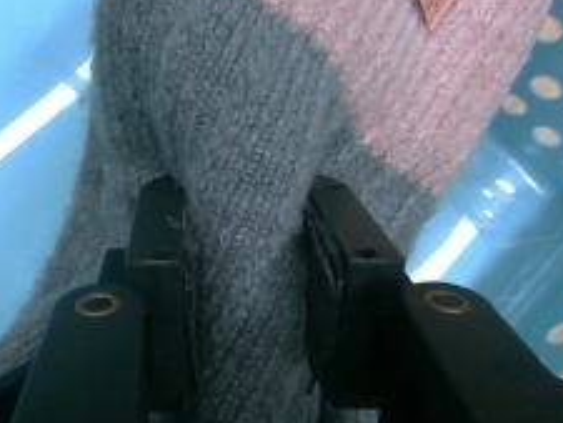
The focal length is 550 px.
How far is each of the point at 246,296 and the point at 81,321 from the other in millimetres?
32

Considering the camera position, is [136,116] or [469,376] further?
[136,116]

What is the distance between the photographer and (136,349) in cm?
6.4

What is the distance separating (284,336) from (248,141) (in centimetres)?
3.5

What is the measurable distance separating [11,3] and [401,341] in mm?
179

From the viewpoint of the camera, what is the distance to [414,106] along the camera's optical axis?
4.31 inches

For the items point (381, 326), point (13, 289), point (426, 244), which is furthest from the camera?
point (426, 244)

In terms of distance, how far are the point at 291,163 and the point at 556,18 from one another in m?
0.095

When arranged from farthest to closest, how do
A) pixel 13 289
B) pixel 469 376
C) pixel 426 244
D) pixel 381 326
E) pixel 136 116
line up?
pixel 426 244
pixel 13 289
pixel 136 116
pixel 381 326
pixel 469 376

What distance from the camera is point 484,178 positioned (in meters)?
0.207

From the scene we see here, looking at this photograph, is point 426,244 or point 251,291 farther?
point 426,244

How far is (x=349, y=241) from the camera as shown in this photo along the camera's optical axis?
86mm

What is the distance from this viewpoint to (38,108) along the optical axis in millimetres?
182

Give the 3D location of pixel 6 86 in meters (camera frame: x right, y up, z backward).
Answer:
(-0.096, 0.044, -0.180)

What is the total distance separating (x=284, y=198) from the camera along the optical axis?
97mm

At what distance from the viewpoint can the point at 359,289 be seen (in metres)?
0.082

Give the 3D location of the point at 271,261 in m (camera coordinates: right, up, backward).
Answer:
(-0.002, -0.009, -0.095)

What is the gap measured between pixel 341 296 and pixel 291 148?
0.098 feet

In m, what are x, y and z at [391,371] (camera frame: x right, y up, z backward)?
(0.016, -0.023, -0.081)

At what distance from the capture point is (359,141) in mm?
111

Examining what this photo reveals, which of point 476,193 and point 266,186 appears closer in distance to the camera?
point 266,186

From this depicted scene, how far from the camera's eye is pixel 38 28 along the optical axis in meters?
0.184

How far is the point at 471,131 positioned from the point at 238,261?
5.6 cm
